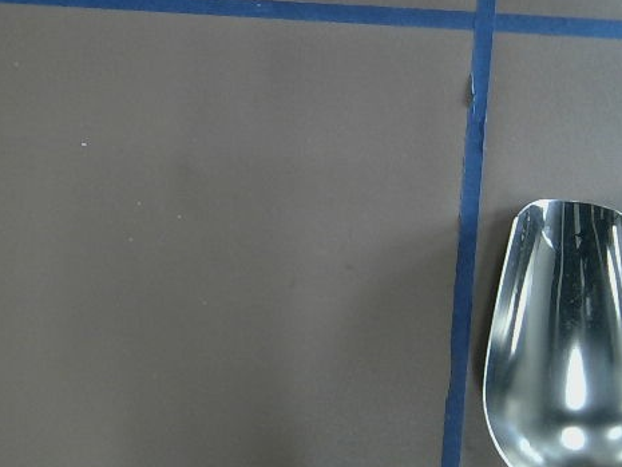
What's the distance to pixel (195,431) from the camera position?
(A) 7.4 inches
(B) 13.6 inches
B

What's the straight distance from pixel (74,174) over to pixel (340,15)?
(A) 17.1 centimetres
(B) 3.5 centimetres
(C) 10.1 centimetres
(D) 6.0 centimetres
A

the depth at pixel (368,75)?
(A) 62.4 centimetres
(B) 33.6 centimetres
B

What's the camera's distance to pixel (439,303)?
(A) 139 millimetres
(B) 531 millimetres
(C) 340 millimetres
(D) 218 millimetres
C

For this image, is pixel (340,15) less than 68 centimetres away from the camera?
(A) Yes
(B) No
A

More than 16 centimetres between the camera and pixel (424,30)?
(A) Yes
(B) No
A

